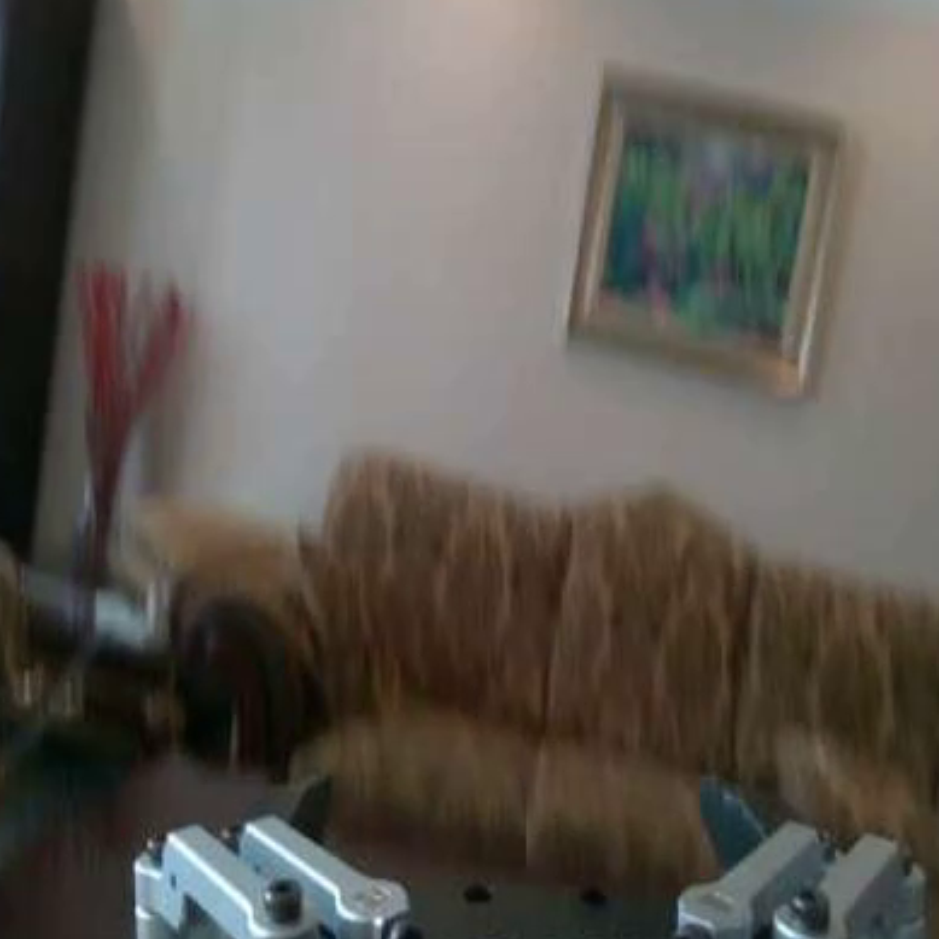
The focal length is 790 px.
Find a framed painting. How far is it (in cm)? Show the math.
Pixel: (706, 232)
Edges: (585, 217), (828, 255)
Apparent size = sqrt((828 - 585)^2 + (255 - 217)^2) = 246 px
Physical size ≈ 77.2 cm
Distance from the camera = focal length * physical size / apparent size = 790 * 77.2 / 246 = 247.9 cm
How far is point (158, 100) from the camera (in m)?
2.72
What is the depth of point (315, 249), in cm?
265.9
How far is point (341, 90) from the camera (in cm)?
265.4
